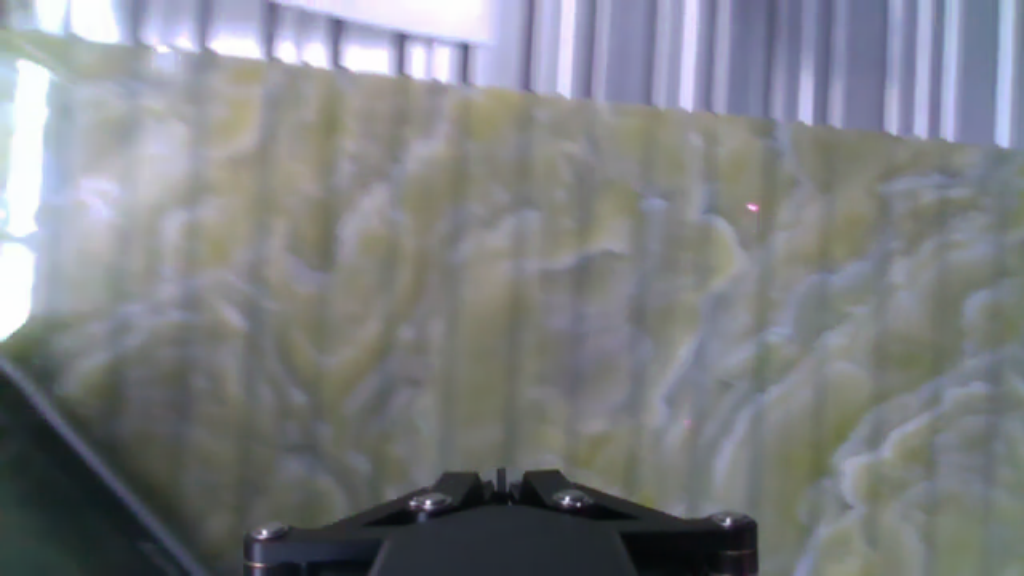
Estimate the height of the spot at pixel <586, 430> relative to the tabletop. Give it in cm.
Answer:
0.0
